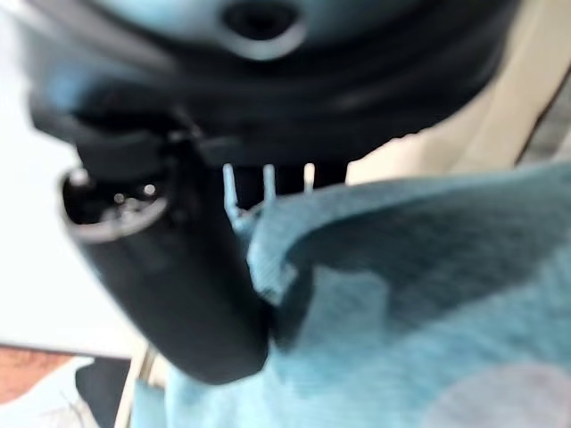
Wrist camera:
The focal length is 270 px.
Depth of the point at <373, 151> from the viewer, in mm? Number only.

63

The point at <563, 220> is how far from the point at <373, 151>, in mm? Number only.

45

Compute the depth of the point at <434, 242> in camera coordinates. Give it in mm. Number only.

70

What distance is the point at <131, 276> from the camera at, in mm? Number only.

61

